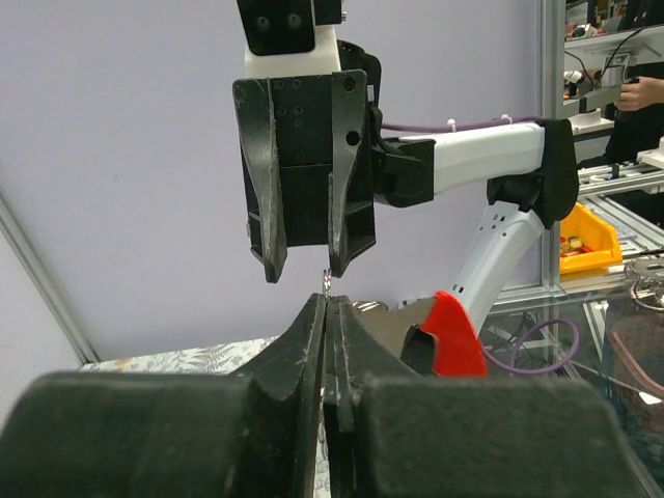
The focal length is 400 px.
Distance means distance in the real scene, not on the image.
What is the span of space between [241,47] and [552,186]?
0.521 meters

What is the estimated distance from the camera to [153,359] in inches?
33.95

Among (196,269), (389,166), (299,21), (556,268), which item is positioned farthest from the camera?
(196,269)

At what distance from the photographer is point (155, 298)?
880 millimetres

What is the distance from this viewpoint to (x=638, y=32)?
0.739 meters

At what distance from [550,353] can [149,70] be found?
810 millimetres

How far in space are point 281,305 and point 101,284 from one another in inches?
15.62

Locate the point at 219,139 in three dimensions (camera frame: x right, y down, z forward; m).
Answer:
(-0.208, -0.207, 0.726)

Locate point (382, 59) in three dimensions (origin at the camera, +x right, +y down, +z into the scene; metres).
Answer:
(0.077, -0.315, 0.649)

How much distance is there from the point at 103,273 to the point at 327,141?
79.7 cm

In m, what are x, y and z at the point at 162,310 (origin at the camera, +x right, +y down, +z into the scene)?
(-0.382, 0.125, 0.893)

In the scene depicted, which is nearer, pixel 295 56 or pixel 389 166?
pixel 295 56

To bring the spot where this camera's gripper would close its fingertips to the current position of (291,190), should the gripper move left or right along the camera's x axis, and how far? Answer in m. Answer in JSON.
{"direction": "left", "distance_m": 0.023}

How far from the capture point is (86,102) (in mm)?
706

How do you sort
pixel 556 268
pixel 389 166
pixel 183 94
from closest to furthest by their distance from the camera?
pixel 389 166, pixel 183 94, pixel 556 268

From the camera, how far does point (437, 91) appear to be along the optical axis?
668 mm

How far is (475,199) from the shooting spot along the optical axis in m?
0.758

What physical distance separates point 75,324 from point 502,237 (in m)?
0.919

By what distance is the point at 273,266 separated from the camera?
0.183 m

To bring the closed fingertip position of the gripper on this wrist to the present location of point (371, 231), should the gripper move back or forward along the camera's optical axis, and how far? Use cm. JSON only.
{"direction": "forward", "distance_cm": 9.5}

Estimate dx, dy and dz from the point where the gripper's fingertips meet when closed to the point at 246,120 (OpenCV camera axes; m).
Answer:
(-0.045, -0.092, 0.073)

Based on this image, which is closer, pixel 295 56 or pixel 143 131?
pixel 295 56

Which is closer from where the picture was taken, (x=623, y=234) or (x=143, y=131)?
(x=143, y=131)

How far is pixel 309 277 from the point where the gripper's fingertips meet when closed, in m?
0.694

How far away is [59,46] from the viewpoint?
668 mm

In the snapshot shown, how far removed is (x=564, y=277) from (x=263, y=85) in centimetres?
76.7

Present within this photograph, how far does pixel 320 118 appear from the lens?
238mm
